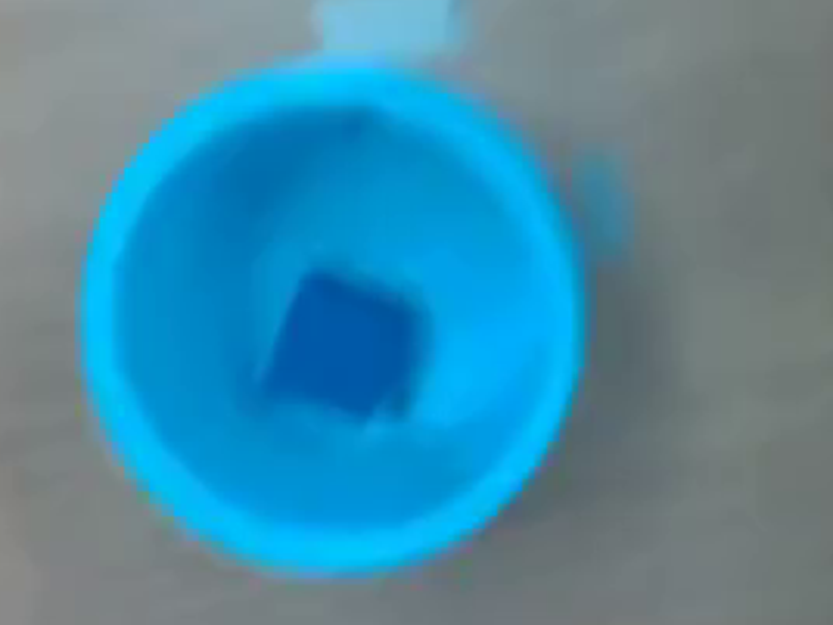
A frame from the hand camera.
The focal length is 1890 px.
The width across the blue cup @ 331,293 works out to 100 mm.
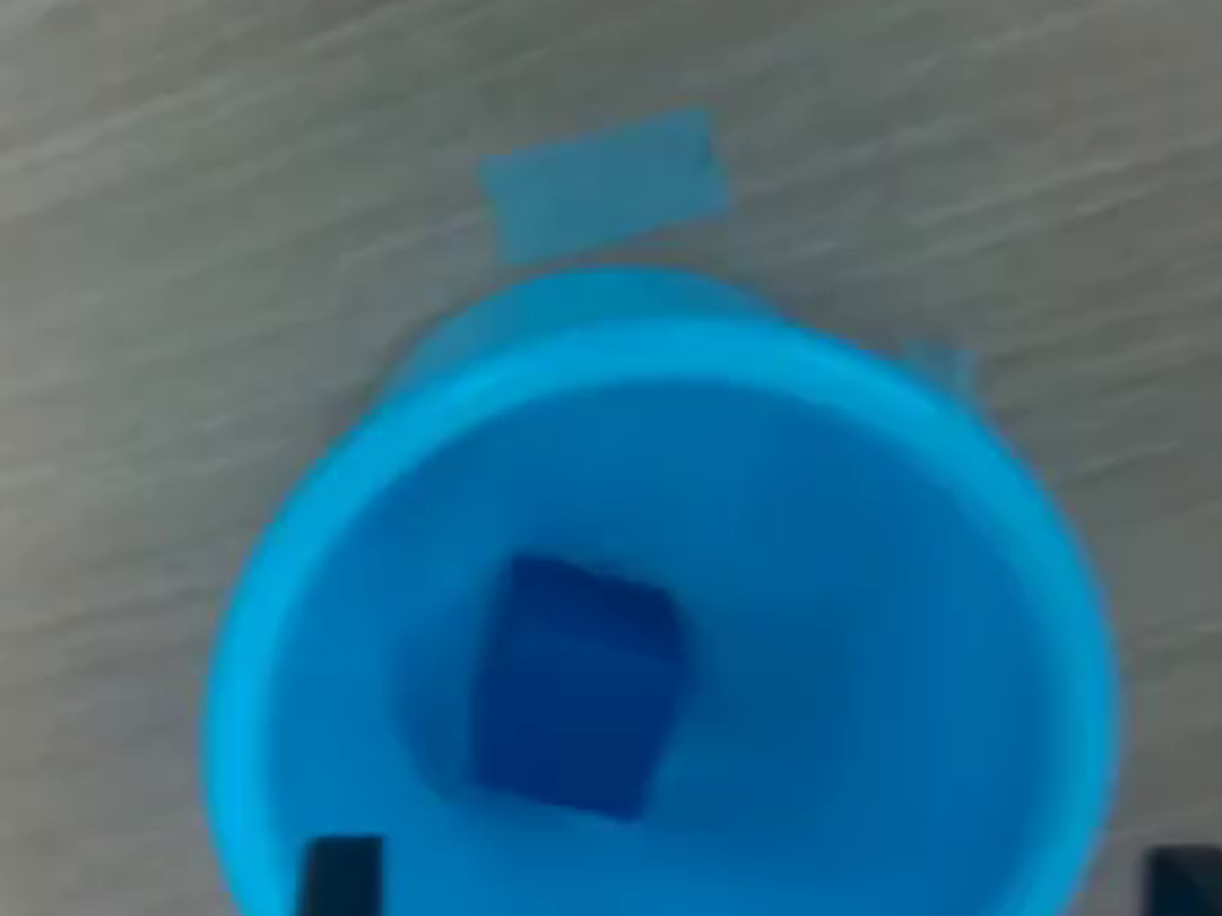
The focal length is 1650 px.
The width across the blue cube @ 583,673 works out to 28 mm.
